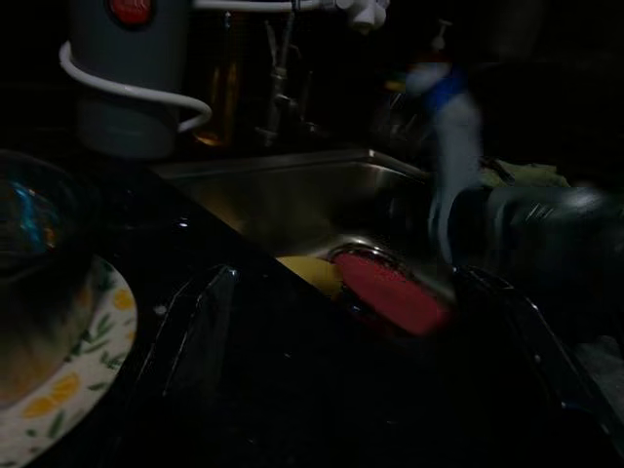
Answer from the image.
The distance of the flat red dish at 389,293 from point 175,21 is about 46 cm.
Of the two, point 58,289 and the flat red dish at 389,293, the farther is the flat red dish at 389,293.
Depth comparison of point 393,244 and point 57,320: the farther is point 393,244.
Comparing how far point 76,181 and point 274,201 are from the camera, the nearer is point 76,181.
In camera coordinates, point 175,21 has a depth of 40 cm.
In camera coordinates, point 291,156 has a depth of 66 cm.
The straight-line distance between point 57,320 and point 274,201 is 47 cm.
A string stretched from point 291,156 to point 58,289 would measure 51 cm.
